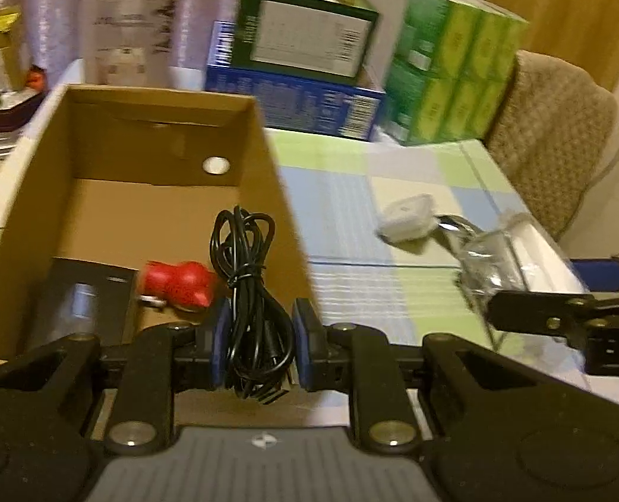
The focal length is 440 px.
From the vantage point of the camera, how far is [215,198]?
52.1 cm

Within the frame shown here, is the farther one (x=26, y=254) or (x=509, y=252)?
(x=26, y=254)

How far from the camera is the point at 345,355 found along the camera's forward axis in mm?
102

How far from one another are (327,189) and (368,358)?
51.6 centimetres

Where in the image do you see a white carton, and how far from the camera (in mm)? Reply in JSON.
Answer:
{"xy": [129, 25], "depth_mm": 517}

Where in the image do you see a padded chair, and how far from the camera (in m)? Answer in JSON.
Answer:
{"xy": [555, 144], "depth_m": 0.940}

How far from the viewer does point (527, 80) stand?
0.81 metres

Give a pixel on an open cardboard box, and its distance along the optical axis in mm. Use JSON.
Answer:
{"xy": [31, 180], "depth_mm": 305}

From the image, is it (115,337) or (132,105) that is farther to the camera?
(132,105)

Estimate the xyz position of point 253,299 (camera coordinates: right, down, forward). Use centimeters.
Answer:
(-1.8, 1.6, 14.4)

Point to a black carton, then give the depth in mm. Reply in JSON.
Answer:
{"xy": [78, 304], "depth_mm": 318}

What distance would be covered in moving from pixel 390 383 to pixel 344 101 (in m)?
0.63

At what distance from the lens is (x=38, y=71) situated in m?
1.01

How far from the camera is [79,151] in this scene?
0.45 m

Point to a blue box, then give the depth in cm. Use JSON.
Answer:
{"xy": [285, 99], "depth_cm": 63.6}

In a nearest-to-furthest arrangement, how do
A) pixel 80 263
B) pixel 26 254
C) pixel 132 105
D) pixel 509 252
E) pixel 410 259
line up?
pixel 509 252 → pixel 26 254 → pixel 80 263 → pixel 132 105 → pixel 410 259

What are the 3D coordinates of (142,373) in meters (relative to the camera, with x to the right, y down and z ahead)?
(-0.031, 0.024, 0.078)

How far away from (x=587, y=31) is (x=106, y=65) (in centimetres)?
102.6

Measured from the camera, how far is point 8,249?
0.838 feet

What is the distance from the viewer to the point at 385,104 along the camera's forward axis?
734 mm

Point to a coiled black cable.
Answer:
(248, 275)

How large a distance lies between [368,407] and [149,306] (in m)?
0.36

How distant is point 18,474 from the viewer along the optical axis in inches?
1.79
